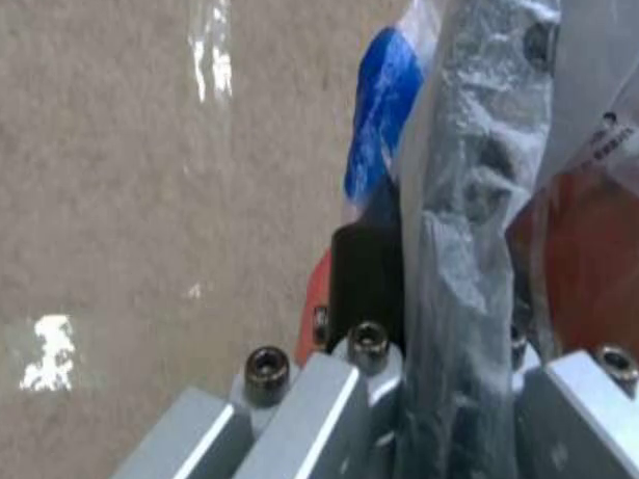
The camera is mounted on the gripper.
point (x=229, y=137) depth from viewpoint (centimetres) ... 48.5
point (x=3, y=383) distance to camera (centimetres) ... 38.2
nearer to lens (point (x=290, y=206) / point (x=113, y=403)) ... point (x=113, y=403)
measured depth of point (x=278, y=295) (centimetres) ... 44.6
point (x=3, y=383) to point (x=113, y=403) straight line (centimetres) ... 7.5
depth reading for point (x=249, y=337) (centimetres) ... 42.9
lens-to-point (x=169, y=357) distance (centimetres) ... 41.1
